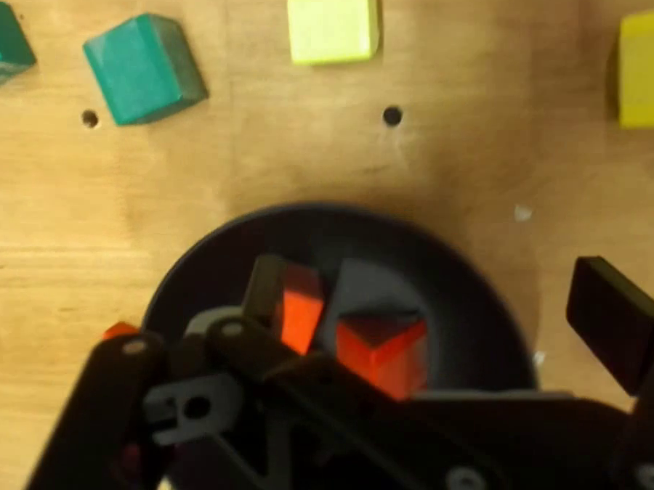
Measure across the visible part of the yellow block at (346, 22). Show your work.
Real size ≈ 3.8 cm
Endpoints: (289, 28), (379, 19)
Apparent size = √((379 - 289)² + (28 - 19)²) = 90 px
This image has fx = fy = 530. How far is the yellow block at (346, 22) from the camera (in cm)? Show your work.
Distance = focal length · real size / apparent size = 530 · 3.8 / 90 = 22.4 cm
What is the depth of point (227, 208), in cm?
27.9
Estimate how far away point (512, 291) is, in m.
0.260
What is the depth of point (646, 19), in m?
0.199
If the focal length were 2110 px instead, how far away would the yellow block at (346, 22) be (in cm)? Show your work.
Distance = focal length · real size / apparent size = 2110 · 3.8 / 90 = 89.1 cm
